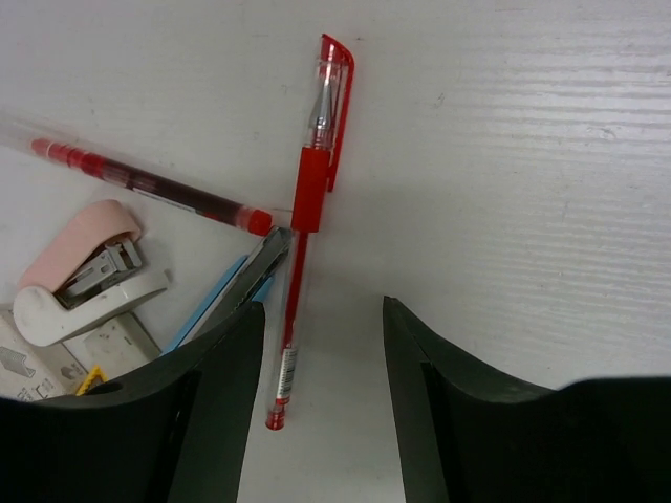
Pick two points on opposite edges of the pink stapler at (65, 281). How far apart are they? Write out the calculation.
Actual span ≈ 5.7 cm
Edges: (13, 310), (134, 244)
Apparent span = √((134 - 13)² + (310 - 244)²) = 138 px
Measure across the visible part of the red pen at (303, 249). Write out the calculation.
Actual span ≈ 14.9 cm
Edges: (271, 429), (340, 43)
Apparent span = √((340 - 271)² + (429 - 43)²) = 392 px
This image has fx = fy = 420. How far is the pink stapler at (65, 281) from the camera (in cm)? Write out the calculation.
Depth = focal length · actual span / apparent span = 420 · 5.7 / 138 = 17.3 cm
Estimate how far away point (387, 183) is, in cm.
14.4
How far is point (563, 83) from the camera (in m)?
0.124
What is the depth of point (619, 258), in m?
0.128
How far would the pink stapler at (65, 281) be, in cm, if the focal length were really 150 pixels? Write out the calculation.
Depth = focal length · actual span / apparent span = 150 · 5.7 / 138 = 6.2 cm
